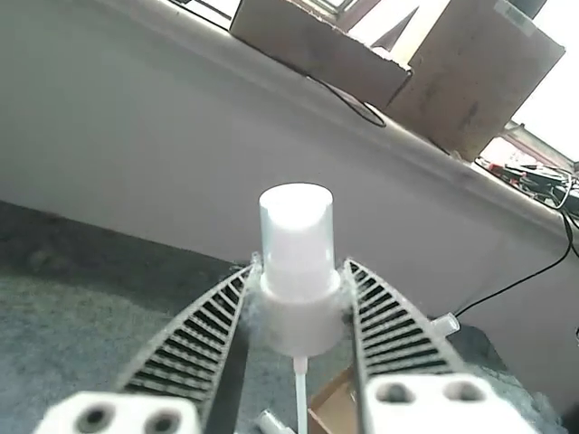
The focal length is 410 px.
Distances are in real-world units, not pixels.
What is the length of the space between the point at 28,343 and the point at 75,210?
0.676ft

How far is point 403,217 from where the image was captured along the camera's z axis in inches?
24.21

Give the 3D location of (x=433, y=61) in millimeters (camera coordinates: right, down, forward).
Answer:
(205, -220, 582)

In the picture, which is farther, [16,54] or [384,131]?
[384,131]

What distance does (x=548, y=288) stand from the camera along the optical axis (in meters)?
0.766

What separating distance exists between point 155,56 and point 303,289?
397mm

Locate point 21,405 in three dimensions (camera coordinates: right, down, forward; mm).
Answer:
(-188, 134, 286)

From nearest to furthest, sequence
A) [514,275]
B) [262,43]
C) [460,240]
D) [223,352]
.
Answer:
[223,352] < [262,43] < [460,240] < [514,275]

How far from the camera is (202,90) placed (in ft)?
1.511

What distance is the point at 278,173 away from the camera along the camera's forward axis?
53.4 centimetres

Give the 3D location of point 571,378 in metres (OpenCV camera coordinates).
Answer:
(0.669, 0.386, 0.966)

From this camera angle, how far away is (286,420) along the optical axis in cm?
38.7

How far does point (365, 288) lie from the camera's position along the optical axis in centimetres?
11.5

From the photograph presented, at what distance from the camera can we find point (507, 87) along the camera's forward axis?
610 millimetres

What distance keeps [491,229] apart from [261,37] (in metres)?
0.474

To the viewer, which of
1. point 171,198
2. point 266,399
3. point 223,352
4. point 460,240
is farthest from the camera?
point 460,240

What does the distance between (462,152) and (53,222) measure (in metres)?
0.584

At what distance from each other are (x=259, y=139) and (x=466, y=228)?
371mm

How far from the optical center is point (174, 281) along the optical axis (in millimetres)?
480

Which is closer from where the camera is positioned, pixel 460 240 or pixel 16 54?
pixel 16 54

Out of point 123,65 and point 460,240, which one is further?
point 460,240

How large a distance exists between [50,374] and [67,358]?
2.0 centimetres

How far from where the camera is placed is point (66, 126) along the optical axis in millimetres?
445
